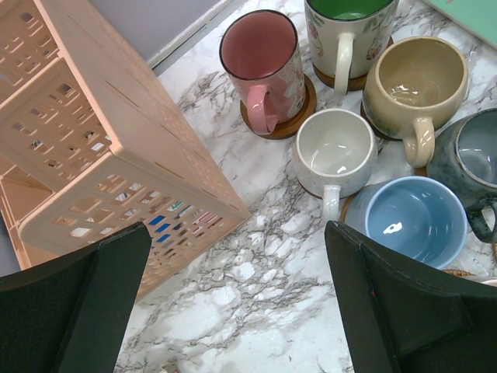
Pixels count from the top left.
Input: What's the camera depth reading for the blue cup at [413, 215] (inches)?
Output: around 14.0 inches
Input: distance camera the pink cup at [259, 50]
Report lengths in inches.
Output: around 14.2 inches
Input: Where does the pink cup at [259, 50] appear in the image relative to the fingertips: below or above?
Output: above
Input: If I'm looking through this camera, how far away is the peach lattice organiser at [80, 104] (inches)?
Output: around 8.6 inches
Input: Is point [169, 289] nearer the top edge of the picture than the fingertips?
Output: no
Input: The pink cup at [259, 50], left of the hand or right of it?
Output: right
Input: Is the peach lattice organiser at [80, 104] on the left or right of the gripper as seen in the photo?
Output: left
